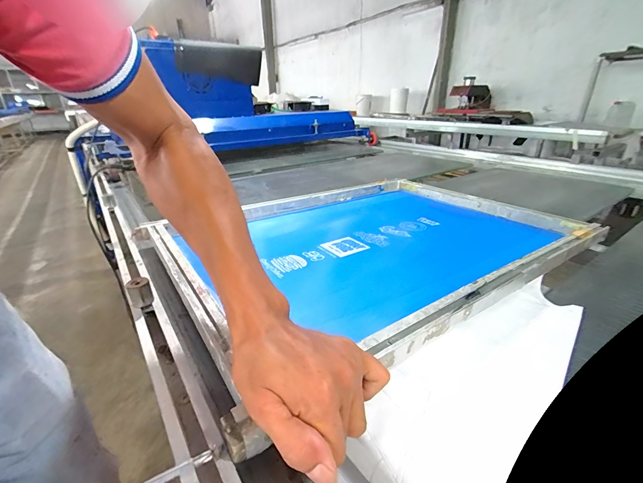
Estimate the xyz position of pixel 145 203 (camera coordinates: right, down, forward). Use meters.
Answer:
(-0.570, -0.123, 1.022)

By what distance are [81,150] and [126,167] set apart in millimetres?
535

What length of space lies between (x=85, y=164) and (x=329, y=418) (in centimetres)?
156.8

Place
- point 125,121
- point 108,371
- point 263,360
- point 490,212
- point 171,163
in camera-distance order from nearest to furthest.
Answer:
1. point 263,360
2. point 125,121
3. point 171,163
4. point 490,212
5. point 108,371

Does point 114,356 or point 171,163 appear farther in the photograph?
point 114,356

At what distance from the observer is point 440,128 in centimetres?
225.1

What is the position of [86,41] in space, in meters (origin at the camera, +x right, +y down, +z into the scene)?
(-0.163, -0.139, 0.219)

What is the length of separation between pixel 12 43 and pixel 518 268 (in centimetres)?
53.6

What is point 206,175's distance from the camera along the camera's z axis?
0.31m

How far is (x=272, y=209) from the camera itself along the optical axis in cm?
70.0

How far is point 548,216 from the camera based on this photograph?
61.5 centimetres

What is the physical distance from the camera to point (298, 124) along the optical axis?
4.826 feet

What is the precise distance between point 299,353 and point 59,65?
0.857 ft

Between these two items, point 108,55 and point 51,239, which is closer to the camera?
point 108,55

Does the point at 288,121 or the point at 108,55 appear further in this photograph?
the point at 288,121

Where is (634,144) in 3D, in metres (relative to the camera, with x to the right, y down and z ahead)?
(1.797, -0.560, 1.826)

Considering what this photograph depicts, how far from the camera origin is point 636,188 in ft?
2.95

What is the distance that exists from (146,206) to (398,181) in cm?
79.4

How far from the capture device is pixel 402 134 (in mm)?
2676

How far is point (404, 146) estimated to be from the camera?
1.51 m

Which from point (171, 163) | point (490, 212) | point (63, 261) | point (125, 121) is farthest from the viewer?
point (63, 261)

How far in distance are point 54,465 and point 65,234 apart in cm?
220.9

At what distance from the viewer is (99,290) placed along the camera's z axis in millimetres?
1768
